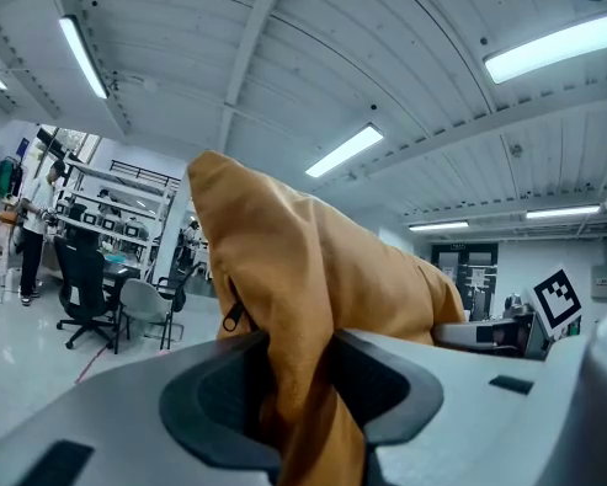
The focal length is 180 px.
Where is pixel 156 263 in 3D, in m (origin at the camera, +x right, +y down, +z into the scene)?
(-2.400, 0.344, 2.568)

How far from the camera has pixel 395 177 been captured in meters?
2.708

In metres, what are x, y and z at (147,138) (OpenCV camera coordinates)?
(-2.745, -1.848, 2.422)

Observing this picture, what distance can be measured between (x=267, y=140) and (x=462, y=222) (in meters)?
3.505

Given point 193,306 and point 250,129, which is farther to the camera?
point 193,306

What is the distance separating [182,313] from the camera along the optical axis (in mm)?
2656

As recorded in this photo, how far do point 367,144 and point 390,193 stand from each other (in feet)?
6.285

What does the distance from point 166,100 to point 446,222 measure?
4.807m

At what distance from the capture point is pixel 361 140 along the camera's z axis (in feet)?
5.185

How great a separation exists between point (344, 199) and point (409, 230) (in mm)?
1860

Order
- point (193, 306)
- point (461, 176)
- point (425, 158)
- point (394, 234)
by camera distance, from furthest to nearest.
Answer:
point (394, 234)
point (193, 306)
point (461, 176)
point (425, 158)

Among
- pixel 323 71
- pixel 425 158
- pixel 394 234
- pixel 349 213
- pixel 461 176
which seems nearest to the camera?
pixel 323 71

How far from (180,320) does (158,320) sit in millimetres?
1207

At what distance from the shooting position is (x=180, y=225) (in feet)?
9.184

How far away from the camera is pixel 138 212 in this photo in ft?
7.078

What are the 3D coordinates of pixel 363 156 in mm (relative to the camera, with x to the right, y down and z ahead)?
(852, -1220, 2417)

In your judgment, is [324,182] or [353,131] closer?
[353,131]

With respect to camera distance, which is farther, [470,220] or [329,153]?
[470,220]

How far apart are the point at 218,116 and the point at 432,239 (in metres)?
5.624

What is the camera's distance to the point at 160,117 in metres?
2.068

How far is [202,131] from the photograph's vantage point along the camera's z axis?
2421 mm

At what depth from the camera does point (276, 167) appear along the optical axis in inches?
128.86

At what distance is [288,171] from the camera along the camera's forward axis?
3.334m
